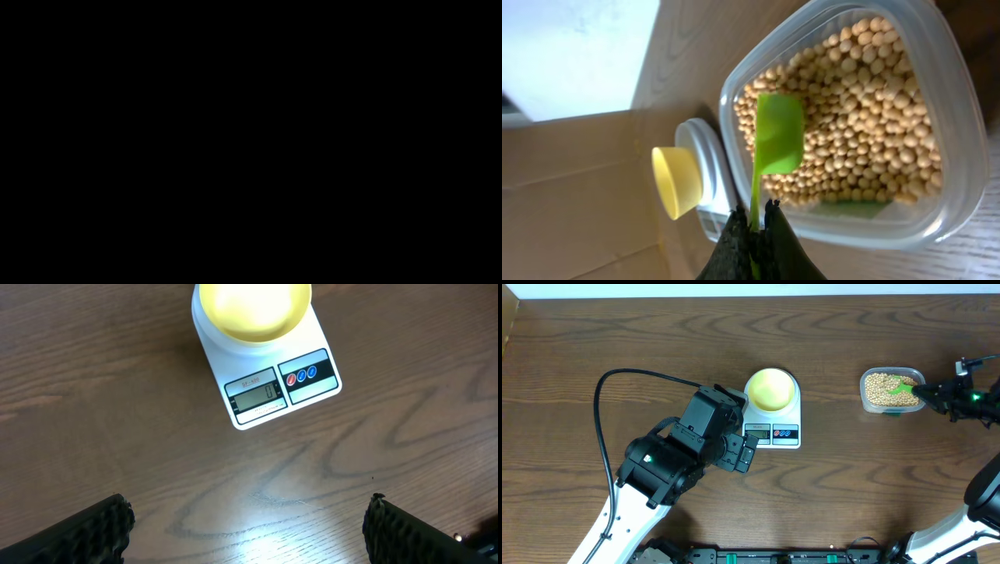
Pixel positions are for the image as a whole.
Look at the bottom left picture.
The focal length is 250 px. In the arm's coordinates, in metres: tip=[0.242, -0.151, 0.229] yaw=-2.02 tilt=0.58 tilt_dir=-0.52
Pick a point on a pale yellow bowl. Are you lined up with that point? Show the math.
Pale yellow bowl: pixel (252, 312)
Spot straight below the gripper: (241, 471)
Offset right in the picture ≈ 0.011 m
Offset up in the picture ≈ 0.193 m
Picture right, in the arm's axes = (cos(yaw), sin(yaw)) = (cos(-2.02), sin(-2.02)) = (-0.434, -0.901)
Picture up, in the arm's axes = (-sin(yaw), cos(yaw)) = (0.901, -0.434)
Move = offset right × picture right + offset up × picture up = 0.011 × (-0.434, -0.901) + 0.193 × (0.901, -0.434) = (0.169, -0.094) m
Target = tip + move = (0.242, -0.151) + (0.169, -0.094) = (0.411, -0.245) m
Distance to move = √(0.169² + (-0.094)²) = 0.193 m
Lined up (within 0.02 m)? 0.193 ≥ 0.02, so no
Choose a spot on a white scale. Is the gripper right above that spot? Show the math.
White scale: pixel (268, 393)
Spot straight below the gripper: (241, 471)
Offset right in the picture ≈ 0.032 m
Offset up in the picture ≈ 0.100 m
Picture right, in the arm's axes = (cos(yaw), sin(yaw)) = (cos(-2.02), sin(-2.02)) = (-0.434, -0.901)
Picture up, in the arm's axes = (-sin(yaw), cos(yaw)) = (0.901, -0.434)
Move = offset right × picture right + offset up × picture up = 0.032 × (-0.434, -0.901) + 0.100 × (0.901, -0.434) = (0.076, -0.072) m
Target = tip + move = (0.242, -0.151) + (0.076, -0.072) = (0.318, -0.223) m
Distance to move = √(0.076² + (-0.072)²) = 0.105 m
Lined up (within 0.02 m)? 0.105 ≥ 0.02, so no
